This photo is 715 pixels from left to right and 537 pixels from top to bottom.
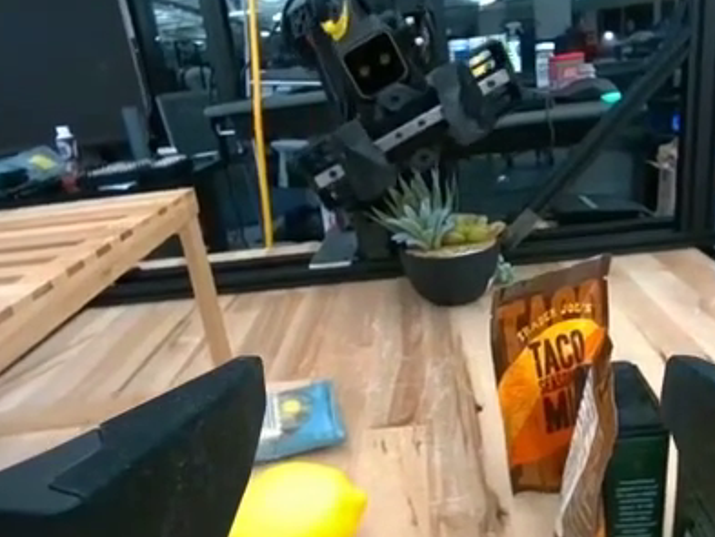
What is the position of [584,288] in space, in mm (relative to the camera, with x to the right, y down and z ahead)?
(127, 11, 320)

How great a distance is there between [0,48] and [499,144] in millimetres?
2518

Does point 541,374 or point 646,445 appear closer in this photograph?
point 646,445

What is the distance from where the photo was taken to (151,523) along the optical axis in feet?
0.228

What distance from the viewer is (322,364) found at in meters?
0.537

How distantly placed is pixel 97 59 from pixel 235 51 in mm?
1803

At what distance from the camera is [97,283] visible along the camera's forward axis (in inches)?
11.84

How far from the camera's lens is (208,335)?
1.559ft

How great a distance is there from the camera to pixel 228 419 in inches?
3.51

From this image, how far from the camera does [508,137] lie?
1.099m

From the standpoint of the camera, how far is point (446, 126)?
450mm

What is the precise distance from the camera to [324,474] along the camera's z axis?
0.310 meters

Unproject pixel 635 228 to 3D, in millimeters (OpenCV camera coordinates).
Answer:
(348, -50, 711)

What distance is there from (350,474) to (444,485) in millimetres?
63

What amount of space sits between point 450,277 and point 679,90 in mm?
338

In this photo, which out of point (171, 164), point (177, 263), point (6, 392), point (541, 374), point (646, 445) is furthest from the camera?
point (171, 164)

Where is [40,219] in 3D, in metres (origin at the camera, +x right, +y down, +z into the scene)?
(-0.204, -0.031, 0.396)

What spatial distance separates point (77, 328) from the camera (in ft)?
2.364

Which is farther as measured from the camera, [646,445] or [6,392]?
[6,392]

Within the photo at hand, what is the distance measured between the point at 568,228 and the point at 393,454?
45.2cm

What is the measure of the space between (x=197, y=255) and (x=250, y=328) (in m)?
0.205

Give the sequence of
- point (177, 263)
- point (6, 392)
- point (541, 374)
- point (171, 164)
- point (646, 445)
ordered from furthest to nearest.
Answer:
point (171, 164), point (177, 263), point (6, 392), point (541, 374), point (646, 445)

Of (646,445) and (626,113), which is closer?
(646,445)
